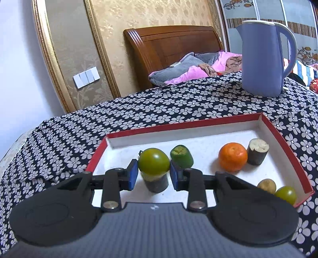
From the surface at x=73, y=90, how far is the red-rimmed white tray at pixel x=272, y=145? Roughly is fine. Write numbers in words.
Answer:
Ninety-six centimetres
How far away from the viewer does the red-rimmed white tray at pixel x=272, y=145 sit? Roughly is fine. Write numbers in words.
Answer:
Nineteen centimetres
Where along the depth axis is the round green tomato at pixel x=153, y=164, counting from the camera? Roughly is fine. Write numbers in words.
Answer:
Fourteen centimetres
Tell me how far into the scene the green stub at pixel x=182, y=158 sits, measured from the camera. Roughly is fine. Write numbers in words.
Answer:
Twenty-one centimetres
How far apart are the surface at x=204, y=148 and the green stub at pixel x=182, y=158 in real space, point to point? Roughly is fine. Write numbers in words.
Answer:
Six centimetres
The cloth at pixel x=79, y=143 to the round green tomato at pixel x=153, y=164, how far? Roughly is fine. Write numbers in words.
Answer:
Thirty centimetres
